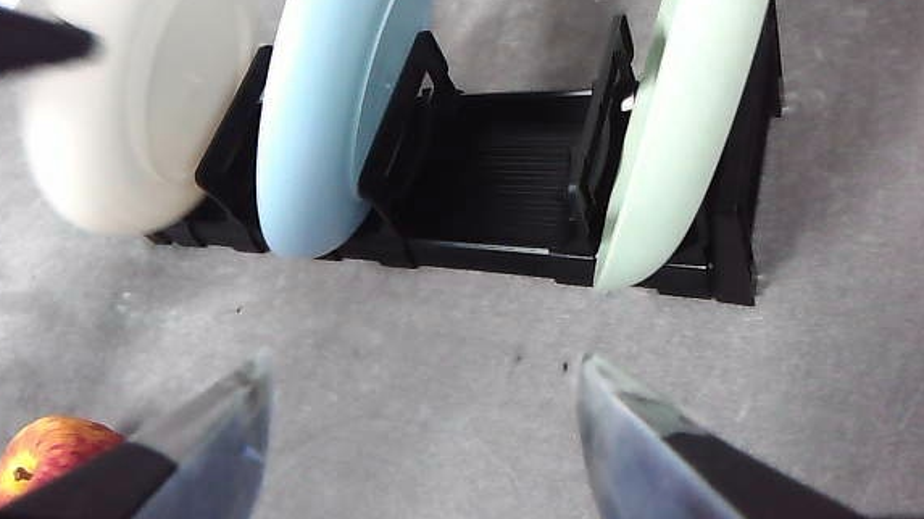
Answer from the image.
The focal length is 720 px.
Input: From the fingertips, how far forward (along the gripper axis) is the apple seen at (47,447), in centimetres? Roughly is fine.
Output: 19 cm
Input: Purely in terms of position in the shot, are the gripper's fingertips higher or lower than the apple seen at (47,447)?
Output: Higher
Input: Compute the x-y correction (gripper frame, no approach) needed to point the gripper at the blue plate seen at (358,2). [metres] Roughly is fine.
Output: Left 0.03 m, then up 0.05 m
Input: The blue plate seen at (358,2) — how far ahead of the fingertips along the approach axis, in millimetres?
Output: 185 mm
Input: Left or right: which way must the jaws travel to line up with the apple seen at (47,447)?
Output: Left
